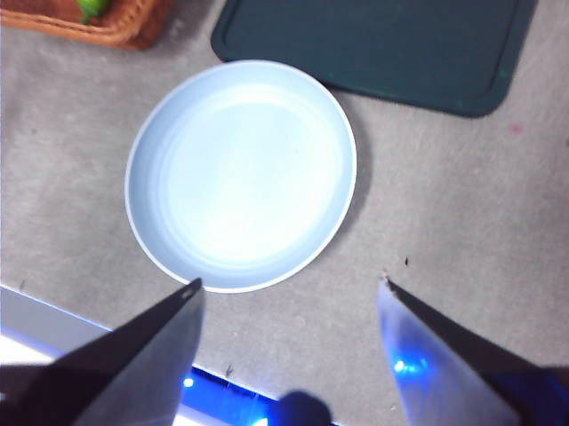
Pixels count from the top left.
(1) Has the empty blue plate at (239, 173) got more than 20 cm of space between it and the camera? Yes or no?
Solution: yes
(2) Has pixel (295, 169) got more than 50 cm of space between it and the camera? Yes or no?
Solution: no
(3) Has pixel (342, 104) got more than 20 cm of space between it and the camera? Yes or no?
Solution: yes
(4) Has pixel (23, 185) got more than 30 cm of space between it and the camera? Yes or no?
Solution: yes
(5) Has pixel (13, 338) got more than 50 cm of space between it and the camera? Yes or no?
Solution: no
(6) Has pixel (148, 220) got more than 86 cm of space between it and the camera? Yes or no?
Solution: no
